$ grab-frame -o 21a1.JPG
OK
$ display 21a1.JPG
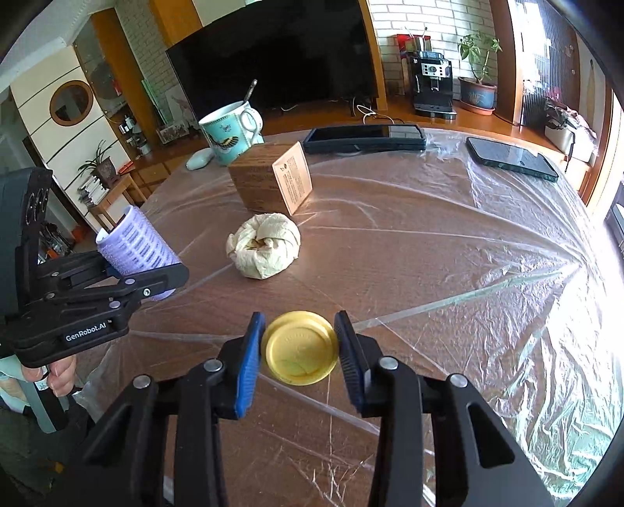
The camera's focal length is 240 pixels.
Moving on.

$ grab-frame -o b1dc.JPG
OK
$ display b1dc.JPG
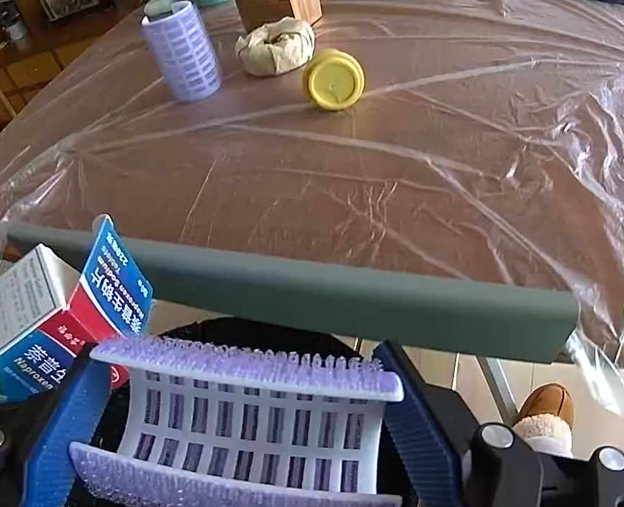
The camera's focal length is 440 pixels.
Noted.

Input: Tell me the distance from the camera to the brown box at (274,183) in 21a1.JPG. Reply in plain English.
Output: It's 19.5 cm away.
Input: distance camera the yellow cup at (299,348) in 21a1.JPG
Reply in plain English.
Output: About 10.2 cm from the camera.
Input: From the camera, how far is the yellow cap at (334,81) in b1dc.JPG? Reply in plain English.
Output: Looks like 24.3 cm.
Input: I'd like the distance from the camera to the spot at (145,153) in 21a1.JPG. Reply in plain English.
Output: Roughly 192.8 cm from the viewpoint.
